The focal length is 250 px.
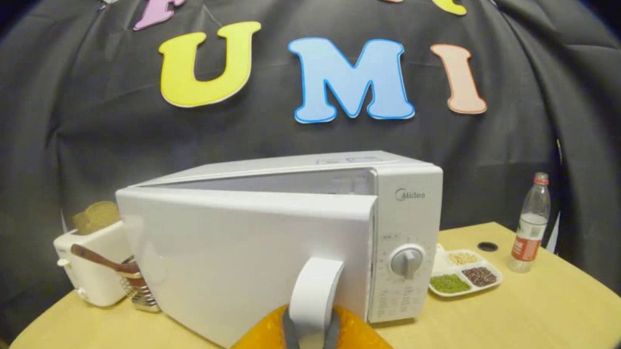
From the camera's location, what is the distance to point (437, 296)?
34.6 centimetres

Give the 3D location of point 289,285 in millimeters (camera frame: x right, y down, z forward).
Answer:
(-14, 84, 149)

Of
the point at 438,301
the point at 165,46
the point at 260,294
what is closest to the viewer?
the point at 260,294

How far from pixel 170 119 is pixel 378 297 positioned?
0.721 meters

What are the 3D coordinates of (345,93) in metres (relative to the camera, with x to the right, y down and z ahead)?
(0.097, -0.262, 0.661)

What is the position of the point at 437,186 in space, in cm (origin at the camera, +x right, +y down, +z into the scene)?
(14.2, 1.2, 25.0)

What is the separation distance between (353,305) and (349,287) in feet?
0.054

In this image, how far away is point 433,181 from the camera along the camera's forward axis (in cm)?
24.9

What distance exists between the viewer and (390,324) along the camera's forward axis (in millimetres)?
296

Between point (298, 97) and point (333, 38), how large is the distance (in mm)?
253

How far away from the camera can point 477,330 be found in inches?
9.14

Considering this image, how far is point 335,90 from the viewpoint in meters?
0.660

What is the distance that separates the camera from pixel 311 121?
0.667m

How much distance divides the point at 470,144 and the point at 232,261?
0.795 m

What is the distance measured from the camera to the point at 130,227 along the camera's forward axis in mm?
259

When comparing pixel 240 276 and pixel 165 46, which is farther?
pixel 165 46

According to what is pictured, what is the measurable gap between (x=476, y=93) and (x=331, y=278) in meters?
0.887

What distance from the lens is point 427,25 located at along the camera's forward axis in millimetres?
658

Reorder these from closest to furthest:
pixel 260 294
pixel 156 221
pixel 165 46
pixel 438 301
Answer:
1. pixel 260 294
2. pixel 156 221
3. pixel 438 301
4. pixel 165 46

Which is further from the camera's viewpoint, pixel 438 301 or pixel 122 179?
pixel 122 179

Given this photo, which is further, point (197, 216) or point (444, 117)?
point (444, 117)

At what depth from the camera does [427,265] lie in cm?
26.9

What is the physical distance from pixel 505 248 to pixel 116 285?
0.919 metres
